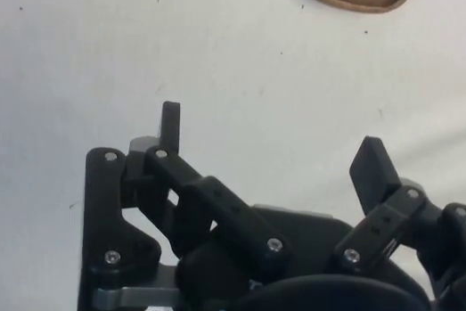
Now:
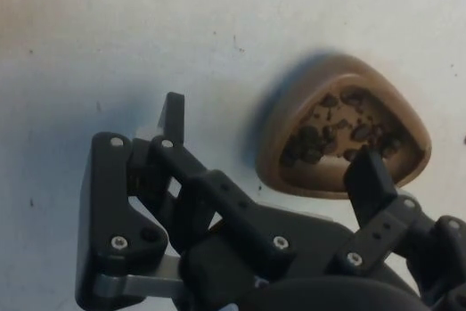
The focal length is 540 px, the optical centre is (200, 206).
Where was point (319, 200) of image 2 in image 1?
[340, 23]
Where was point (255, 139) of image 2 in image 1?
out of view
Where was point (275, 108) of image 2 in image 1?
out of view
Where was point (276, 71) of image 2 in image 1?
out of view
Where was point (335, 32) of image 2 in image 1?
out of view
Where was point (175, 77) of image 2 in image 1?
out of view
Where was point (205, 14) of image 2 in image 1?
out of view
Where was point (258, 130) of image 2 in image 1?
out of view
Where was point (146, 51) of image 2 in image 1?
out of view
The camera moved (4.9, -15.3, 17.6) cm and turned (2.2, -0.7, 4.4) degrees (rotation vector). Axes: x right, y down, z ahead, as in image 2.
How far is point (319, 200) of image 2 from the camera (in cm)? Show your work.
Match in image 1: (340, 23)
Lens distortion: small
Corrected for the turn = (340, 23) rotated by (-2.2, 0.7, -4.4) degrees = (332, 35)
Shift in y = 35 - 200 = -165 px
Pixels from centre = 35 - 206 = -171 px
Depth = (focal length * move down - pixels from centre * move ahead) / shift = (540 * (-15.3) - (-171) * 17.6) / (-165) = (-8262 - (-3009.6)) / (-165) = -5252.4 / (-165) = 31.8 cm
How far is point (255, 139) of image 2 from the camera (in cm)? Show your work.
Match in image 1: out of view, so can't triangulate
Depth by eye: about 29.1 cm
